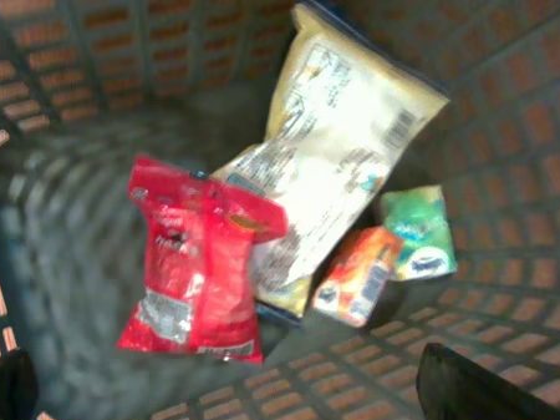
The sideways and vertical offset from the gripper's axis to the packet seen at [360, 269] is 9.7 cm right and 9.0 cm down.
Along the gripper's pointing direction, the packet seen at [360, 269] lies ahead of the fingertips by 18.4 cm.
